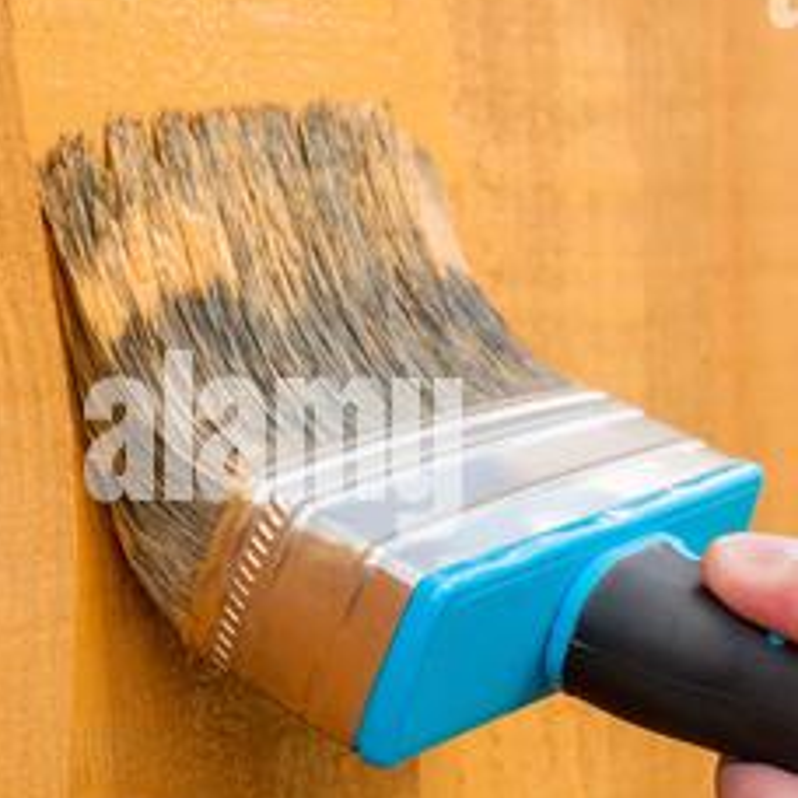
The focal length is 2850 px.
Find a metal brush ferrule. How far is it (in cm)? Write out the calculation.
Position in the image: (372, 537)
Endpoints: (197, 642), (666, 425)
Apparent size = sqrt((666 - 197)^2 + (642 - 425)^2) = 517 px
Real size ≈ 9.3 cm
Distance from the camera = focal length * real size / apparent size = 2850 * 9.3 / 517 = 51.3 cm
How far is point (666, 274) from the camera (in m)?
0.67
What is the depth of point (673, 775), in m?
0.68
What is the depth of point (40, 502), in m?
0.53
